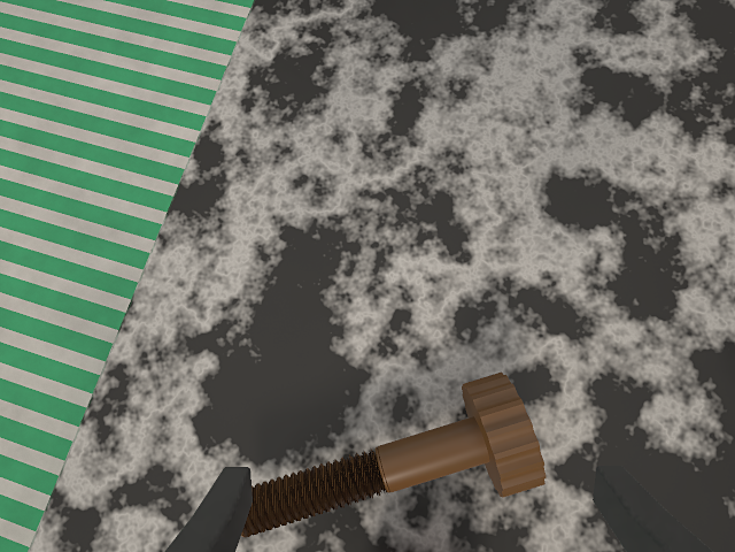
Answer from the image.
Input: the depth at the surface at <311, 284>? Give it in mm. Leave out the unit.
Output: 212
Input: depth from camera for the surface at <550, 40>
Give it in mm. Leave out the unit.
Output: 232
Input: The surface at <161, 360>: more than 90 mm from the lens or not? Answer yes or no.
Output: Yes
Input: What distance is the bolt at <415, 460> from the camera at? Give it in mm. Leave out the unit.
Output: 168
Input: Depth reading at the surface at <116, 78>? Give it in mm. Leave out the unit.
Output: 1007
